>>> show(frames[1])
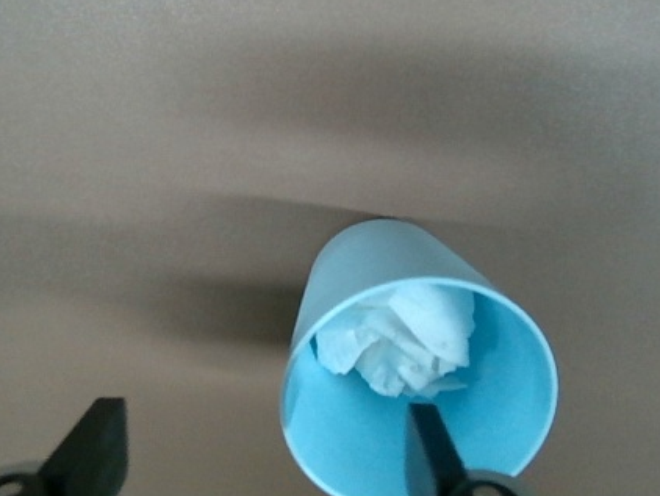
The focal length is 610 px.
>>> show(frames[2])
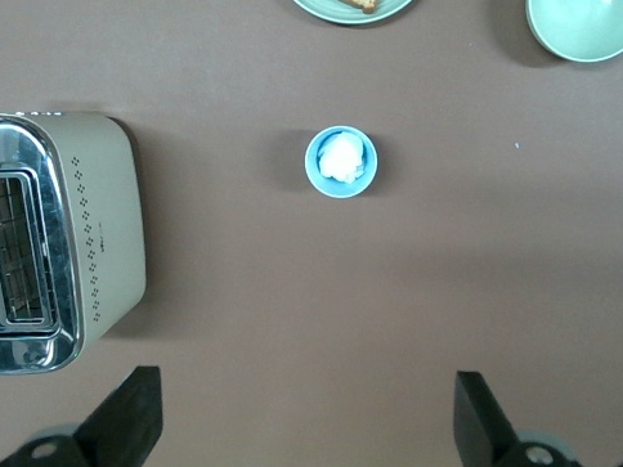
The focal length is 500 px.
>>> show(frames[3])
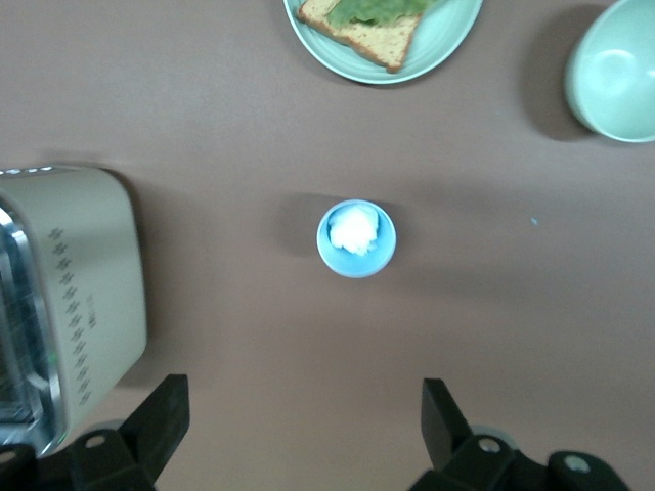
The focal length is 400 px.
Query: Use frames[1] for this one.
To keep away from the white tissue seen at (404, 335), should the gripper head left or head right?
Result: Left
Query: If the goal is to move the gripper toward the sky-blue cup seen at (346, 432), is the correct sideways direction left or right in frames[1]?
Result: Right
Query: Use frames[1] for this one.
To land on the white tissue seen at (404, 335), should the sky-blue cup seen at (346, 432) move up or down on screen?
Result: Up
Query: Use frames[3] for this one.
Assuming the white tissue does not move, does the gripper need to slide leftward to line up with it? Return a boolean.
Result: False
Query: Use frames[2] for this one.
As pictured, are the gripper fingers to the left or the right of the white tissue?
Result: Left
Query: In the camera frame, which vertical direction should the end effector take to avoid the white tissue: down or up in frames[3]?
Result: Down
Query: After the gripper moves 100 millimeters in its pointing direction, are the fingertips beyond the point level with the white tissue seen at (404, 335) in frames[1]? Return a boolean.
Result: True
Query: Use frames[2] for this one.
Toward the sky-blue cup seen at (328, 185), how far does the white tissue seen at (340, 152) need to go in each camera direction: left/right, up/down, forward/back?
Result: 13 millimeters to the left, 39 millimeters down and 3 millimeters forward
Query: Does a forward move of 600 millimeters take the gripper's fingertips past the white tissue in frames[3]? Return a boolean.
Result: True
